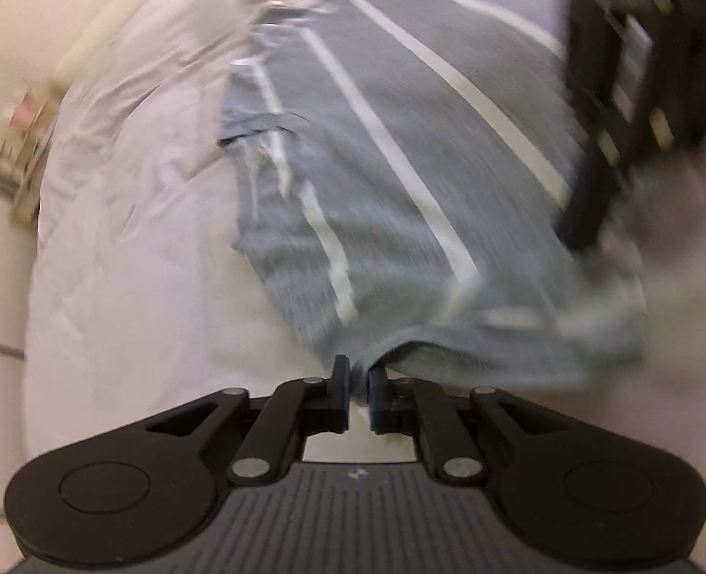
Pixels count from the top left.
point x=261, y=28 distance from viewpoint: 39.8 centimeters
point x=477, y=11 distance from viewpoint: 22.2 centimeters
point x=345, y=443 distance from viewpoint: 18.2 centimeters
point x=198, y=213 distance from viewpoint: 31.8 centimeters
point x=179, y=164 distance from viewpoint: 37.5 centimeters
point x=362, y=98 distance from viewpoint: 26.3 centimeters
